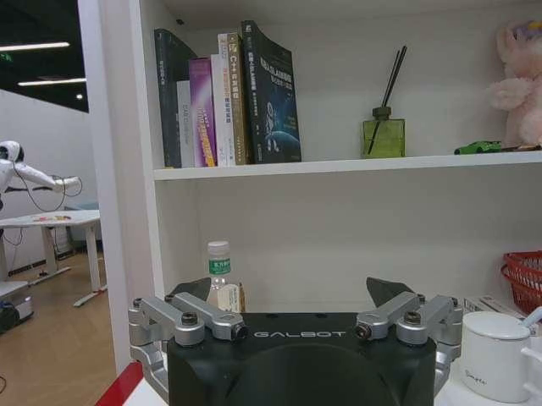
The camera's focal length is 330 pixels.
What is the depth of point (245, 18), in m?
0.727
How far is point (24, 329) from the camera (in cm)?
251.8
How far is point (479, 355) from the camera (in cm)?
47.1
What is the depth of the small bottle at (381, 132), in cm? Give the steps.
Actual size ≈ 9.1 cm
Edges: (362, 132), (404, 132)
Apparent size = 404 - 362 = 42 px
Depth = focal length × actual size / apparent size = 330 × 9.1 / 42 = 71.5 cm
